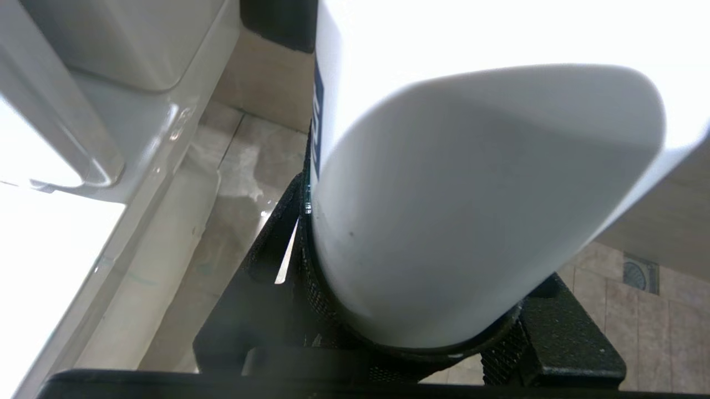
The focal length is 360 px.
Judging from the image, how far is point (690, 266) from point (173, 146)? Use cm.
105.1
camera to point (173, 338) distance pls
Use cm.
58.3
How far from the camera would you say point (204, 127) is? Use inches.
27.3
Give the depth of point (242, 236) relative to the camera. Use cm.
65.0
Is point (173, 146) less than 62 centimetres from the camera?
Yes
